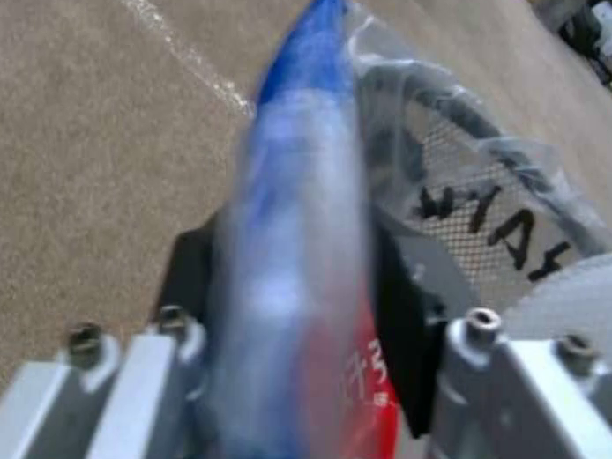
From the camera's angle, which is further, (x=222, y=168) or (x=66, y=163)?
(x=222, y=168)

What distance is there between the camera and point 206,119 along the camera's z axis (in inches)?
20.41

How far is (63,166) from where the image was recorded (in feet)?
1.22

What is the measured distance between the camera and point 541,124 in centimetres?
143.6

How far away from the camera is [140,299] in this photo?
35.7 centimetres

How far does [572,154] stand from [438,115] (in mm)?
1548

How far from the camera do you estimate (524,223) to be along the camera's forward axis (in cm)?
20.3

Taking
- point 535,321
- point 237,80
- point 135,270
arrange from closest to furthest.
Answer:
point 535,321
point 135,270
point 237,80

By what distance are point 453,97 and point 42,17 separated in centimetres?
44.9

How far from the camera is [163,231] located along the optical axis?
1.324 feet

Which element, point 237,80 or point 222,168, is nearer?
point 222,168

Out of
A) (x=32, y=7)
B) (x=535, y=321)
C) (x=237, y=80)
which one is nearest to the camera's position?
(x=535, y=321)

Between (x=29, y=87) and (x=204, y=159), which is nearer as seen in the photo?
(x=29, y=87)

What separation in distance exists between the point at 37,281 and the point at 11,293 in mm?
20

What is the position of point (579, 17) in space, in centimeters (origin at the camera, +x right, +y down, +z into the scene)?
(167.3, -98.1, 278.0)

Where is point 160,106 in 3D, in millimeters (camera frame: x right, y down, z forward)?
(-169, -107, 481)

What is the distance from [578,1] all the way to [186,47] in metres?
2.88

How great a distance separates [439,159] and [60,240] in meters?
0.30

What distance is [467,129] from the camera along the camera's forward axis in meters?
0.20

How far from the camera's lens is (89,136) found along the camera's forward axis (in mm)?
404

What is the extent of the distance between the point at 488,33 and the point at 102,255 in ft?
5.51

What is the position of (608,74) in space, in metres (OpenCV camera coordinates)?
(1.982, -0.768, 2.998)

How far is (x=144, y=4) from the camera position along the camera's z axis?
55.4 centimetres
